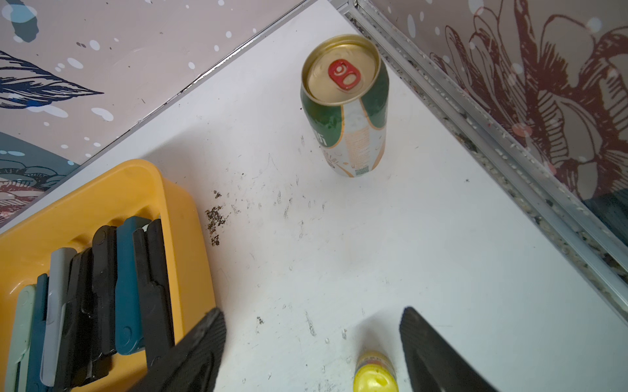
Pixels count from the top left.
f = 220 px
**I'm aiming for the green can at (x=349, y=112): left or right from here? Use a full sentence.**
To center on the green can at (x=349, y=112), the arm must translate right.

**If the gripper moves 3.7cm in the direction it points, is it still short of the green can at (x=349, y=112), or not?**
yes

